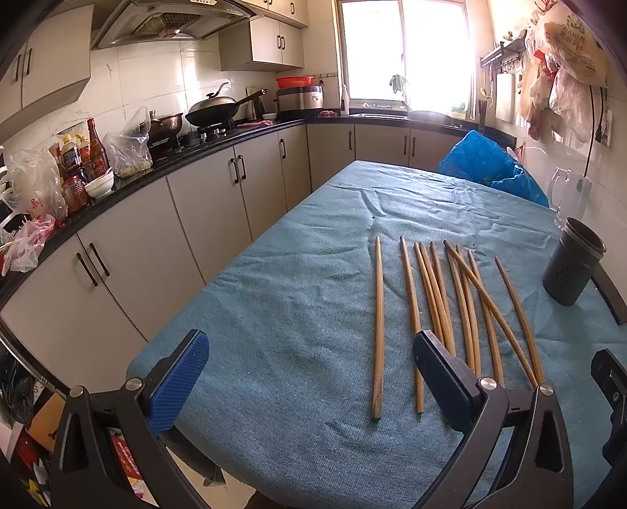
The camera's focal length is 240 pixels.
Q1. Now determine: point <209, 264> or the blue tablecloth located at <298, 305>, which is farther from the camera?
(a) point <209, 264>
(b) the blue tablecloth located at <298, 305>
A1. a

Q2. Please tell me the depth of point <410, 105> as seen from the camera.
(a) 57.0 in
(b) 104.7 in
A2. a

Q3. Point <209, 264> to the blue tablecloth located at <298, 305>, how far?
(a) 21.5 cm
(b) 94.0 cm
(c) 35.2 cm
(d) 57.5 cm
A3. b

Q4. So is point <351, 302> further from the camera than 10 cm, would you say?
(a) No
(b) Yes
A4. b

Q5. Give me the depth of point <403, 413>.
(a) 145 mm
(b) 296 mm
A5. a

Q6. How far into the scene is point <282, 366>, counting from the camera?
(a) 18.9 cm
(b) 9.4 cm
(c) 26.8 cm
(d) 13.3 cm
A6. a

